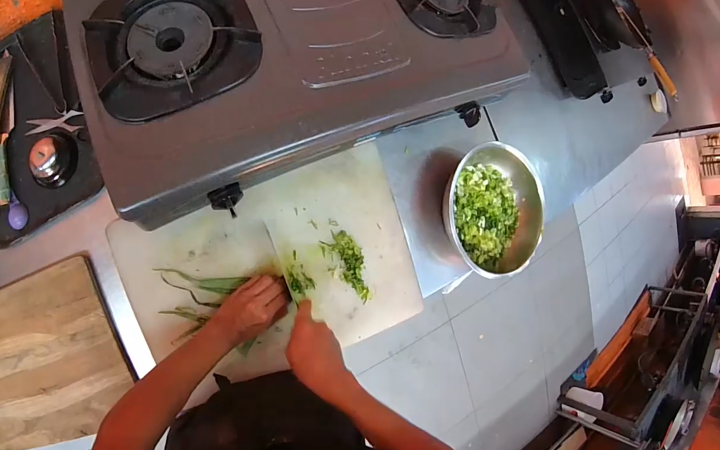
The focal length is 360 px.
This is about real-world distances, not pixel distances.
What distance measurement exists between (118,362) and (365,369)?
1197mm

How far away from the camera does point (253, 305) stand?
483 millimetres

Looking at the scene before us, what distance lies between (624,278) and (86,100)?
3253mm

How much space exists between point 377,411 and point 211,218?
14.13 inches

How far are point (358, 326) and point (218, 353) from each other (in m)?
0.24

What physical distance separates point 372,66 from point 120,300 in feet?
1.70

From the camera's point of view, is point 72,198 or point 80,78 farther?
point 72,198

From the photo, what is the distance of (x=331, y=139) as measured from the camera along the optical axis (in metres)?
0.46

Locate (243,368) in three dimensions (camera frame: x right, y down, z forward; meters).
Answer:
(-0.179, 0.222, 0.512)

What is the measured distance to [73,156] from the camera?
0.43 metres

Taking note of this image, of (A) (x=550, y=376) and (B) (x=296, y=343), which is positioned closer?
(B) (x=296, y=343)

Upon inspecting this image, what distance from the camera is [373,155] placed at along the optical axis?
2.056 ft

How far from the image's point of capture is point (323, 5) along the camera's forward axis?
443 mm

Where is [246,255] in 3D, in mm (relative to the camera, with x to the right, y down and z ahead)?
(-173, 45, 537)

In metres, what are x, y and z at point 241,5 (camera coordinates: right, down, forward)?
(-0.149, -0.297, 0.401)

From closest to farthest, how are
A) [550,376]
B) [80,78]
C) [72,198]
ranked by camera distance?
[80,78] < [72,198] < [550,376]

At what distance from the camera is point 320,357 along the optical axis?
17.31 inches

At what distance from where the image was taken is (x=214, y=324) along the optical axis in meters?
0.47

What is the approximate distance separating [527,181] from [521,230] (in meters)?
0.10

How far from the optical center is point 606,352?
90.18 inches

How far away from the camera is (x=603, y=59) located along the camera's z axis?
787 millimetres

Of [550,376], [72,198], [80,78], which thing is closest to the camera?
[80,78]
